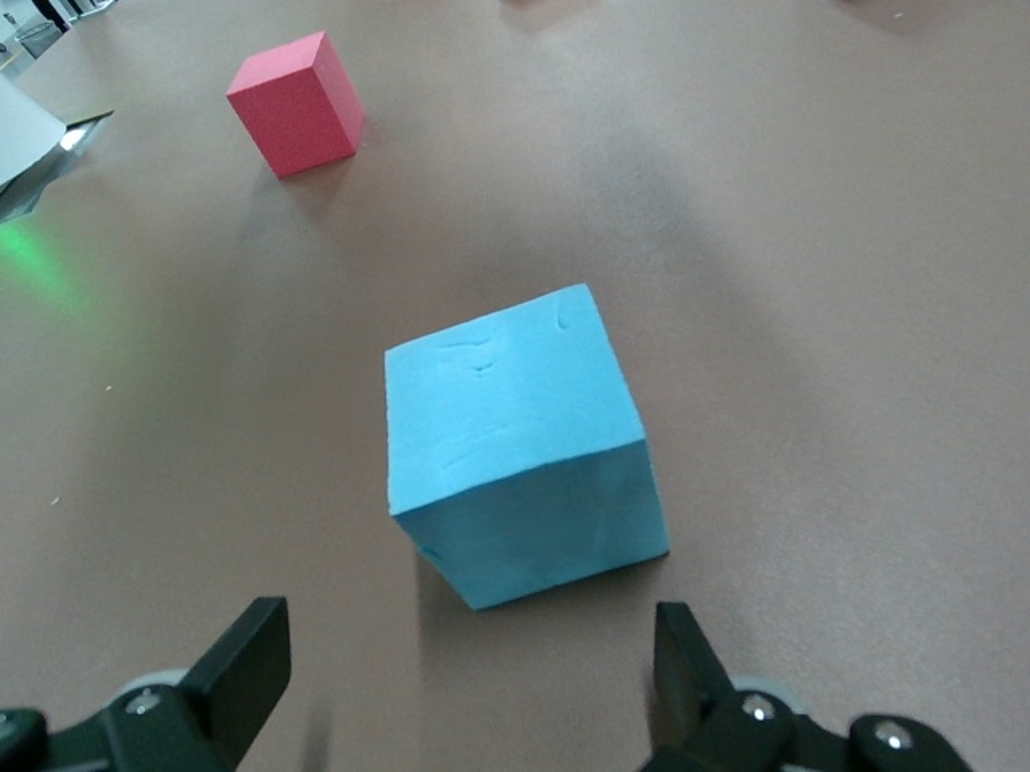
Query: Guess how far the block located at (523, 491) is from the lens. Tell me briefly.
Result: Along the camera's viewing axis, the block located at (523, 491) is 15.1cm out.
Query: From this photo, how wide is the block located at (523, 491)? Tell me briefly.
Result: The block located at (523, 491) is approximately 6.3cm in width.
